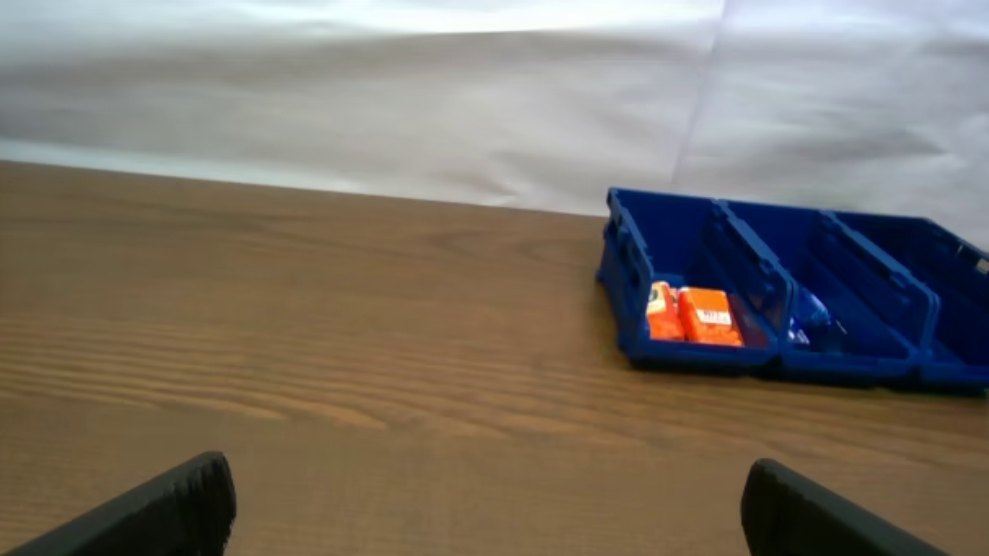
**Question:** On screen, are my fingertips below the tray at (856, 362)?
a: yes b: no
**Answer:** a

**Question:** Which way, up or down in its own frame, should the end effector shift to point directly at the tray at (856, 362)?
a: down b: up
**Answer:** a

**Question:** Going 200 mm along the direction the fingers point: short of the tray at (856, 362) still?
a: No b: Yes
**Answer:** b

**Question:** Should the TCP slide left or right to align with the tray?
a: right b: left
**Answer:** a

